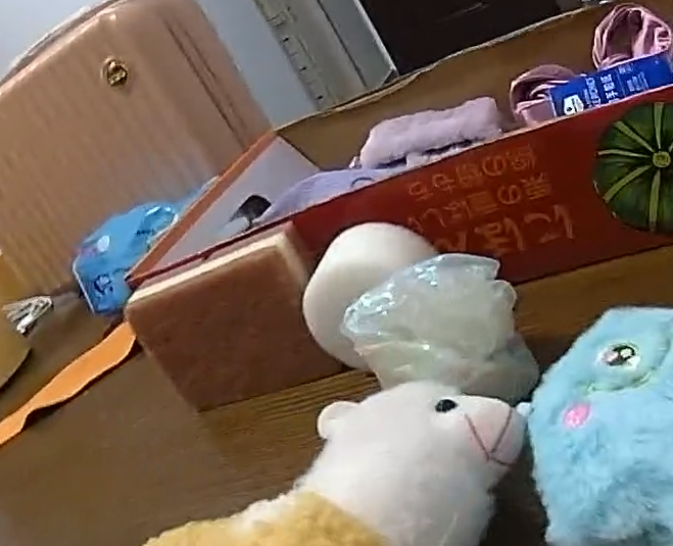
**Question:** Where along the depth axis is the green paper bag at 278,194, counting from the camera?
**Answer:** I don't see the green paper bag anywhere in the frame.

**Question:** Give a pixel on the red cardboard box, and its distance along the optical axis in cm.
**Answer:** 512,212, 31.7 centimeters

